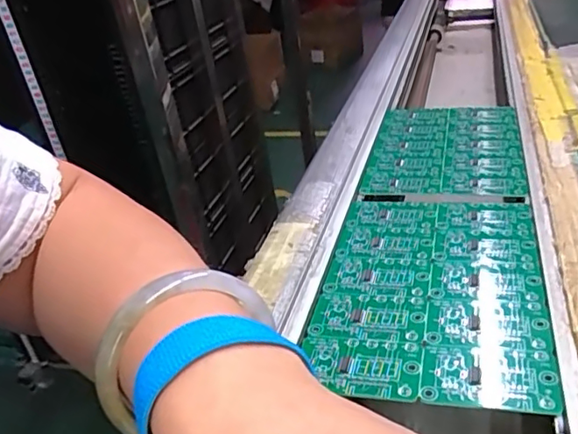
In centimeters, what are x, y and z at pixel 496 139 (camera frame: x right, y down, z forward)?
(18.7, -7.0, 48.8)

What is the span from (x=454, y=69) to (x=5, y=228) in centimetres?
114.7

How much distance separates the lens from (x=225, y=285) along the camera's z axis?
221mm

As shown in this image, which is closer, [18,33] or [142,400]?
[142,400]

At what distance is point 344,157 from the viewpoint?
1.540 ft

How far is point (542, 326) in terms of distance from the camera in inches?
10.85

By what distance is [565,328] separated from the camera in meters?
0.26

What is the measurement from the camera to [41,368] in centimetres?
112.8

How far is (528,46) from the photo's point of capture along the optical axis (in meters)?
0.71

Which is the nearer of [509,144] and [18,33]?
[509,144]

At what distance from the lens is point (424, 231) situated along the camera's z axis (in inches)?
14.64

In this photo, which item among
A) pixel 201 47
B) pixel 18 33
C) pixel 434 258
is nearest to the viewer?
pixel 434 258

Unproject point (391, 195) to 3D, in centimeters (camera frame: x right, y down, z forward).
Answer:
(8.0, -1.6, 42.6)

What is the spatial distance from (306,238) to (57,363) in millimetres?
938

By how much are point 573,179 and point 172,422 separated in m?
0.33

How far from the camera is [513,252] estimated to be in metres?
0.34

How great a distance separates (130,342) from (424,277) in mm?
184

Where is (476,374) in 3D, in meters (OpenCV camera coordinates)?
(0.089, 0.074, 0.257)

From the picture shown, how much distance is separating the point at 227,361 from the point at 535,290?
0.20 meters

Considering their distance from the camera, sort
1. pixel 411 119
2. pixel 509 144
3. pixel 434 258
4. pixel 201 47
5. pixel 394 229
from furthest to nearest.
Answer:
1. pixel 201 47
2. pixel 411 119
3. pixel 509 144
4. pixel 394 229
5. pixel 434 258

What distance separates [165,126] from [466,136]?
36.6cm

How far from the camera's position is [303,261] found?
343 millimetres
